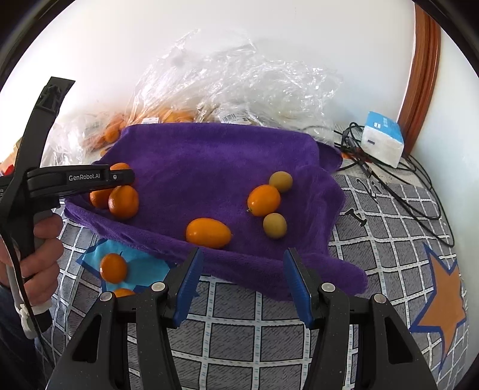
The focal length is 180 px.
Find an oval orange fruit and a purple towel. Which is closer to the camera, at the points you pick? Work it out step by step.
Oval orange fruit: pixel (205, 232), depth ≈ 16.1 cm
Purple towel: pixel (193, 171), depth ≈ 25.0 cm
Comparison: 16.1 < 25.0
Closer: oval orange fruit
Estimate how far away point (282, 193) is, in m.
0.22
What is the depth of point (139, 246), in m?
0.17
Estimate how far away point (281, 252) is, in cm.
17.2
